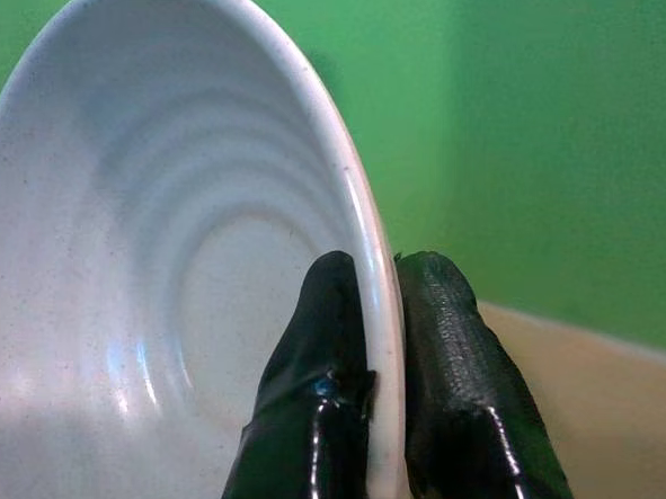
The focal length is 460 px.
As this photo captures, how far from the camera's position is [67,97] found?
131 millimetres

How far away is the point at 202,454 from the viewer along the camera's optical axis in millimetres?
137

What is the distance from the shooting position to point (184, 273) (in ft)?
0.489

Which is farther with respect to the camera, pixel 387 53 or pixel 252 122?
pixel 387 53

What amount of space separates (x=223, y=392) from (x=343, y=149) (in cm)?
9.9

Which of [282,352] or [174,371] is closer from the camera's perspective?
[282,352]

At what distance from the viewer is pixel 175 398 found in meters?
0.148

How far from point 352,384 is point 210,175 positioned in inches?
3.63

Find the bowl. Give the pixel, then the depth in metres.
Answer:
(176, 266), 0.150 metres

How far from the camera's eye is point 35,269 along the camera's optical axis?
15.3cm

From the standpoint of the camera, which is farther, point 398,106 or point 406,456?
point 398,106

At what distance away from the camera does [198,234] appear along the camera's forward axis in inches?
5.66

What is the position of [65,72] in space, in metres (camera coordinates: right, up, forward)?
(-0.073, 0.048, 0.124)

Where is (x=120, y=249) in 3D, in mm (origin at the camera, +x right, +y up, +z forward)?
(-71, 0, 154)

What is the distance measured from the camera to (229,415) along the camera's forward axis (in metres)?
0.136

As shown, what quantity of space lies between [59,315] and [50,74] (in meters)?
0.078

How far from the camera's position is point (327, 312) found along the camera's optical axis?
70 mm

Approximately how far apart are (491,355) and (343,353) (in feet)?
0.068
